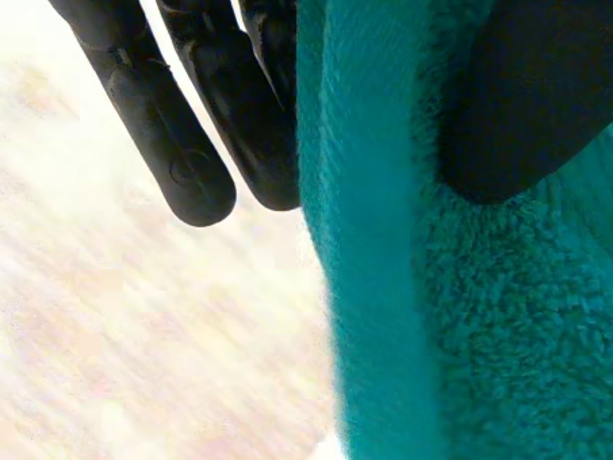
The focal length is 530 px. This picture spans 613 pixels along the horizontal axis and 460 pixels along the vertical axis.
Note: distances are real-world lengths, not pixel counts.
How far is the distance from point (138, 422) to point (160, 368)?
0.05 metres

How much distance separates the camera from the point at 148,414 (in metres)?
0.47

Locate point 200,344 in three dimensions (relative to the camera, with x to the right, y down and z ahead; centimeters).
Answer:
(-9.2, 10.1, 48.1)

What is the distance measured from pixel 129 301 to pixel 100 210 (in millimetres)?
82

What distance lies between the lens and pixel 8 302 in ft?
1.49

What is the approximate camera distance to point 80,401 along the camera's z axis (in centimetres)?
46.2

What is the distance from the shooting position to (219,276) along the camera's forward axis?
1.590 ft

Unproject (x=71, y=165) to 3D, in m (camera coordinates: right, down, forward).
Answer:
(-0.200, -0.055, 0.464)

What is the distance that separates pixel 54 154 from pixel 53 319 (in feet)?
0.46

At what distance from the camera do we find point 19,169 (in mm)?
456

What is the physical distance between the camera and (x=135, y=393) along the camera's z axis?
1.542ft

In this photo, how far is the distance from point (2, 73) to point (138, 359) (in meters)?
0.27

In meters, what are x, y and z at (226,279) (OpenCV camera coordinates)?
(-0.071, 0.044, 0.486)

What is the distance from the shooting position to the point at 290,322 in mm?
495

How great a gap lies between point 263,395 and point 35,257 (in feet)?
0.75

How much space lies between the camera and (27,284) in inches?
17.95

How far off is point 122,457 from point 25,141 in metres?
0.28

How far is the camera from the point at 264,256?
493 mm
